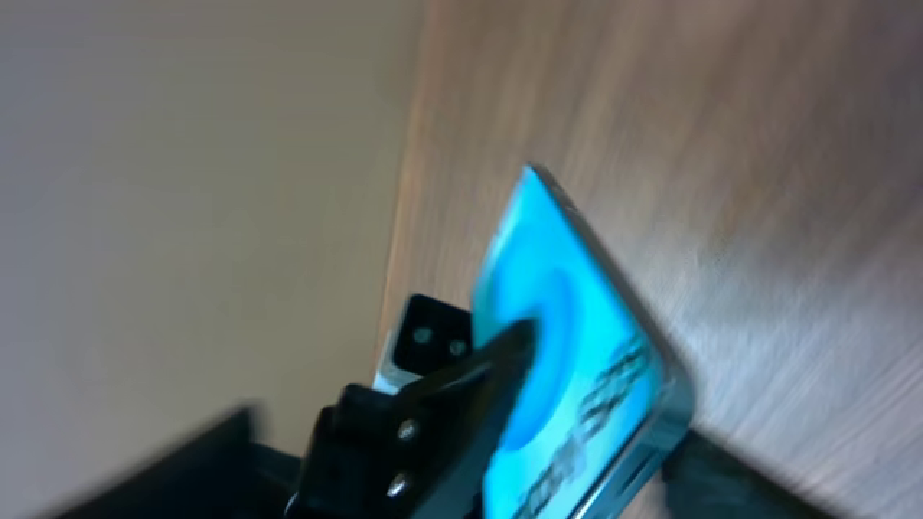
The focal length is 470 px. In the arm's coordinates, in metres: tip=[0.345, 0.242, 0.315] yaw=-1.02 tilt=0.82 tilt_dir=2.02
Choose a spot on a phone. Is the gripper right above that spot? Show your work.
Phone: at (600, 417)
Going straight down, the gripper lands at: (550, 369)
Gap right in the picture ≈ 0.022 m
Gap up in the picture ≈ 0.007 m (measured parallel to the ground, though from here the point appears below the landing spot)
Picture right, in the arm's axes = (cos(yaw), sin(yaw)) = (cos(-1.02), sin(-1.02)) = (0.523, -0.852)
Picture up, in the arm's axes = (-sin(yaw), cos(yaw)) = (0.852, 0.523)
Move = gap right · picture right + gap up · picture up = 0.022 · (0.523, -0.852) + 0.007 · (0.852, 0.523) = (0.017, -0.015) m
New position = tip + move = (0.345, 0.242) + (0.017, -0.015) = (0.362, 0.227) m
Distance to move = √(0.017² + (-0.015)²) = 0.023 m
Lined up (within 0.02 m)? 0.023 ≥ 0.02, so no
